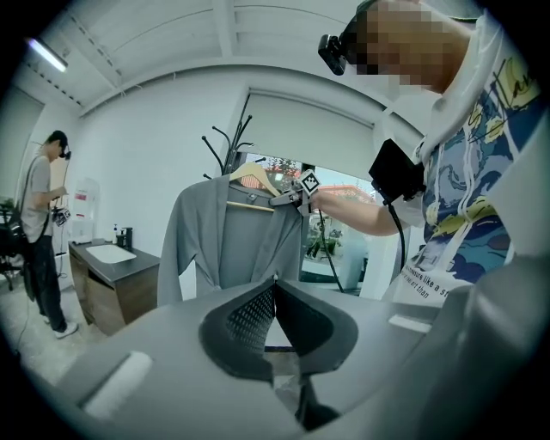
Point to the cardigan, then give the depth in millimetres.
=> x=231, y=241, 433 mm
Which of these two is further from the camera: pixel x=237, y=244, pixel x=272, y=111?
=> Pixel x=272, y=111.
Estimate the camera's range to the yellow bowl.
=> No yellow bowl in view, so I can't say.
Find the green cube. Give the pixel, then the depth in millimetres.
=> I don't see a green cube.
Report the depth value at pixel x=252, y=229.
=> Approx. 454 mm.
